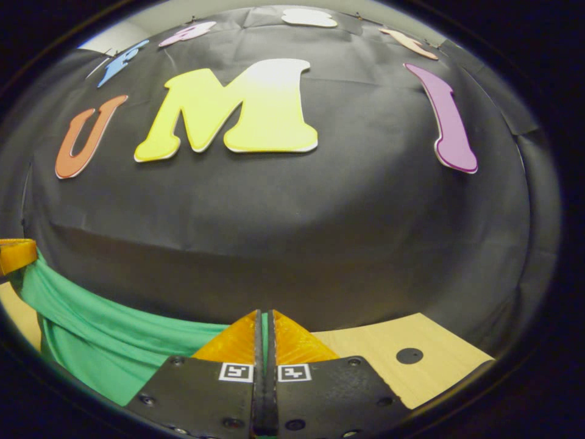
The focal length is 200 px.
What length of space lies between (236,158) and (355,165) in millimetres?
181

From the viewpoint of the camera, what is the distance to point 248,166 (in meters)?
0.276

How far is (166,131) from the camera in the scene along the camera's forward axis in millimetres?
276

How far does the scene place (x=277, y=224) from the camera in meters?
0.274

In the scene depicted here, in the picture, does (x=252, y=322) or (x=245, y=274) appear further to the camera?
(x=245, y=274)

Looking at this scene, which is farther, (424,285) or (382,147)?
(424,285)

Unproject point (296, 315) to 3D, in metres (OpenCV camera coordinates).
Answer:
(0.012, 0.191, 0.306)

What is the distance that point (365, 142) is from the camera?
27.5 centimetres

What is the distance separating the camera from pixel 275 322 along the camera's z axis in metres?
0.110

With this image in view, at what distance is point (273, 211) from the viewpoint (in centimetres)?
27.4

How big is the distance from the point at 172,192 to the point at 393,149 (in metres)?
0.373

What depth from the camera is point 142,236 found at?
264mm

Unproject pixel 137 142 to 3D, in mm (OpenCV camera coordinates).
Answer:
(-307, -184, 273)

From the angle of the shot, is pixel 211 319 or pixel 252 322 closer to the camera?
pixel 252 322

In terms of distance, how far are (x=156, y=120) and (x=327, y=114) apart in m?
0.337

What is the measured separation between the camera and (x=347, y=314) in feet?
1.039

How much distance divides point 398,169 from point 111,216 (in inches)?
20.85
